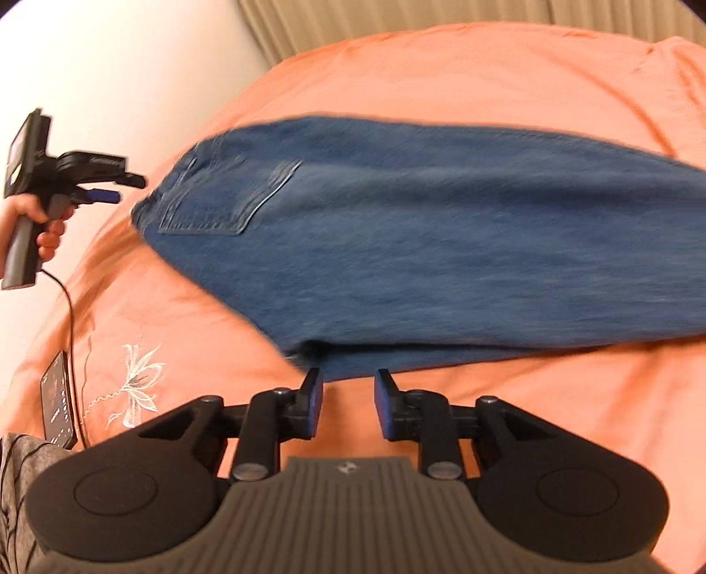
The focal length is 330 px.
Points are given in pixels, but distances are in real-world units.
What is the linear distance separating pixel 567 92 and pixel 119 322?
0.579 metres

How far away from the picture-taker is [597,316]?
14.4 centimetres

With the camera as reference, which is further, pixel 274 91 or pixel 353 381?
pixel 274 91

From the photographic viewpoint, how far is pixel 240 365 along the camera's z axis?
19.0 cm

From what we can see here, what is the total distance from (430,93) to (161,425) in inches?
16.86

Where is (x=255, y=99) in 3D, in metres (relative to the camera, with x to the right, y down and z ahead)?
(-0.189, -0.379, 0.526)

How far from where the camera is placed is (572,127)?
0.805 feet

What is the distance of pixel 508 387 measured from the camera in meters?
0.137

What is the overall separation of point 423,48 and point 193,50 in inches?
40.96

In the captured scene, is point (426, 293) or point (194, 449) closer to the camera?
point (194, 449)

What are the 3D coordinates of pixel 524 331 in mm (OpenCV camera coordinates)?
(86, 17, 150)

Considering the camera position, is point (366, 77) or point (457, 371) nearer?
point (457, 371)

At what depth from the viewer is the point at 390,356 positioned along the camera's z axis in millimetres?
163

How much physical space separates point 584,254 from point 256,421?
0.197m

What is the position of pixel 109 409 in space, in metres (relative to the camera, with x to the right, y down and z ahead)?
(-0.196, 0.089, 0.198)

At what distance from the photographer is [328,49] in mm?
680

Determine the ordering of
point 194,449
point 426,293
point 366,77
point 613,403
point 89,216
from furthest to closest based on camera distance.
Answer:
point 89,216 > point 366,77 > point 426,293 > point 613,403 > point 194,449

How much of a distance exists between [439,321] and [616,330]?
0.099 m

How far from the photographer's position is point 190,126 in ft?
3.385

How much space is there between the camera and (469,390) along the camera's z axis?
0.466ft

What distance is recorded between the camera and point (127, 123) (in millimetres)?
797

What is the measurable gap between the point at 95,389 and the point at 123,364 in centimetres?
4.3

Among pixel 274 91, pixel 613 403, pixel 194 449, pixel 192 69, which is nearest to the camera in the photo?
pixel 194 449
